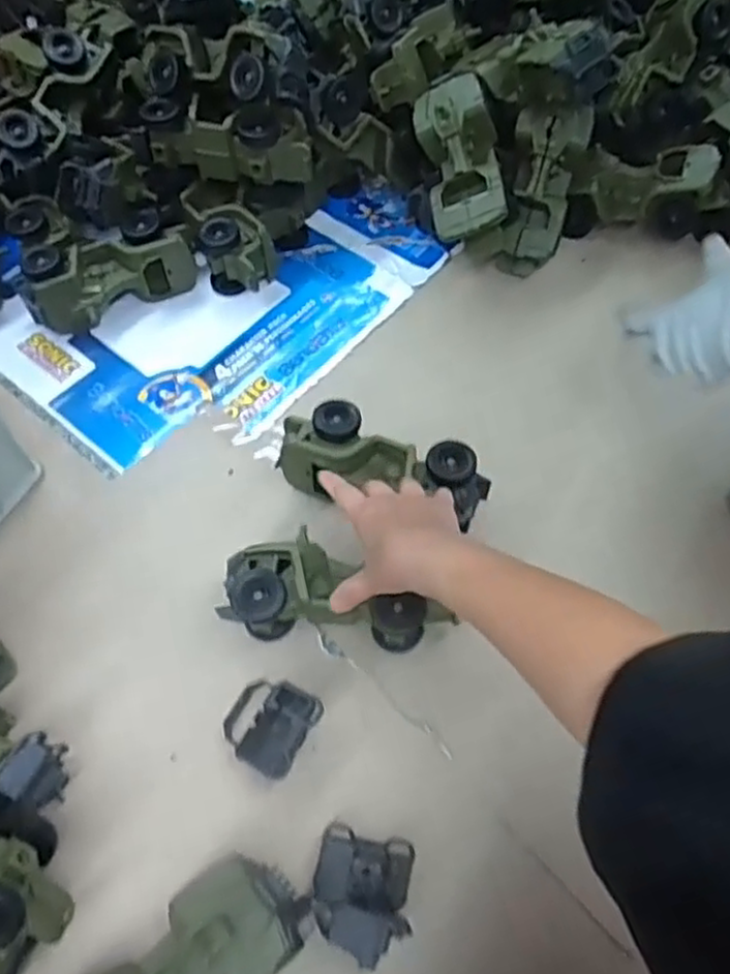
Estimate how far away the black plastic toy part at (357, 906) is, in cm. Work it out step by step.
Edges: (363, 838), (363, 969)
True span ≈ 9.2 cm
Apparent span = 969 - 838 = 131 px
Focal length ≈ 750 px
Distance = focal length * true span / apparent span = 750 * 9.2 / 131 = 52.7 cm
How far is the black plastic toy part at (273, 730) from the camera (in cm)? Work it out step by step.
Edges: (293, 684), (245, 764)
True span ≈ 7.5 cm
Apparent span = sqrt((293 - 245)^2 + (764 - 684)^2) = 93 px
Distance = focal length * true span / apparent span = 750 * 7.5 / 93 = 60.5 cm
